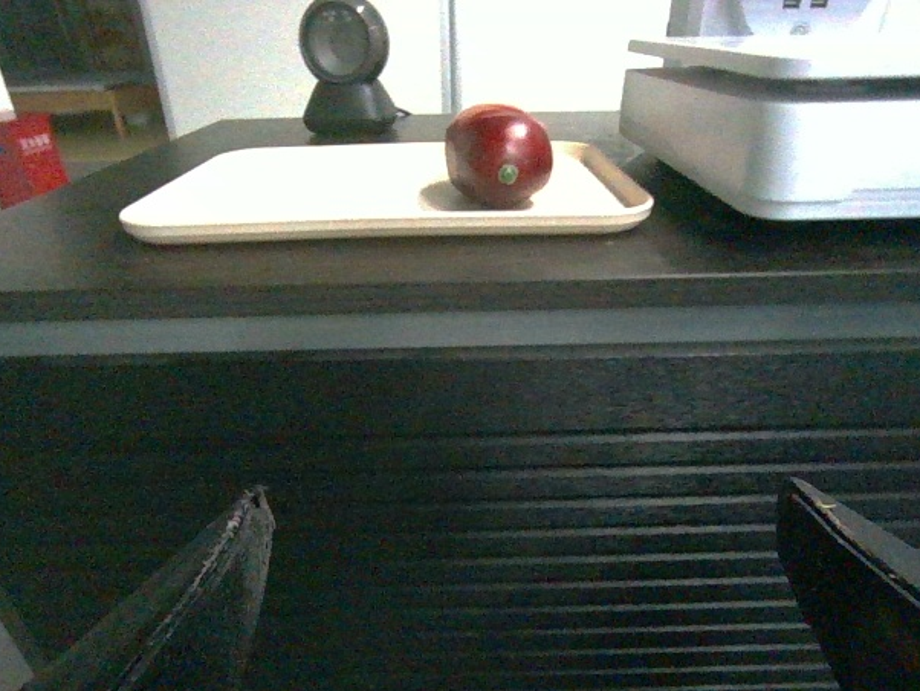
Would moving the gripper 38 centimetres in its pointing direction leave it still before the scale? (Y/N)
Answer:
N
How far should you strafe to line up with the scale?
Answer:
Right by 14 centimetres
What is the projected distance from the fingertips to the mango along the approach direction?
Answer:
29 centimetres
